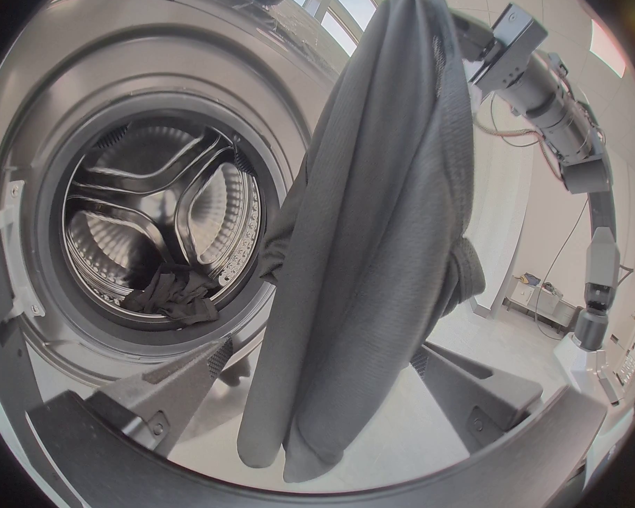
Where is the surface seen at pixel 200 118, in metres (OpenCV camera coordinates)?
(-0.118, -0.137, 0.135)

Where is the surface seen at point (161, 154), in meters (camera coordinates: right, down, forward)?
(-0.348, -0.220, 0.289)

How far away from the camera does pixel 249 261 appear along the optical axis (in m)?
0.322

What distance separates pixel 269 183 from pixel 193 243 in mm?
325

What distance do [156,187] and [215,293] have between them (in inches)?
10.72

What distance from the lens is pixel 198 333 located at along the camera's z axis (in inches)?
9.16

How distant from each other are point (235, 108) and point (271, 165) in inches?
3.21

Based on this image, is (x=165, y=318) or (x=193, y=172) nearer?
(x=165, y=318)

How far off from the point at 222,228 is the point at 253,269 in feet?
0.829

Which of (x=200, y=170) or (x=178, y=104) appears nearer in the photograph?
(x=178, y=104)

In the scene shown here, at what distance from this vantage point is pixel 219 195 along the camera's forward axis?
454 millimetres

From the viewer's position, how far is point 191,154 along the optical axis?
0.341 metres

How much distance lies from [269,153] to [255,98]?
0.070 m

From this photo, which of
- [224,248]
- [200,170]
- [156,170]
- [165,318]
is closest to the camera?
[165,318]

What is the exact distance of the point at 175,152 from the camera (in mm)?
311

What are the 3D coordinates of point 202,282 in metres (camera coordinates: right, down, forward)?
(-0.226, 0.057, 0.319)

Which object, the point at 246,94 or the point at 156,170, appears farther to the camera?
the point at 156,170

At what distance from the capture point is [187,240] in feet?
1.310

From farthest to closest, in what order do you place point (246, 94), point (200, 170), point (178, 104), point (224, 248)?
point (224, 248)
point (200, 170)
point (246, 94)
point (178, 104)

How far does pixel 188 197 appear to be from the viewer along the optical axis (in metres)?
0.365

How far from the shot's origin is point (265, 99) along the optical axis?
170 mm

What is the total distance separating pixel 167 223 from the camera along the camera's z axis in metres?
0.346
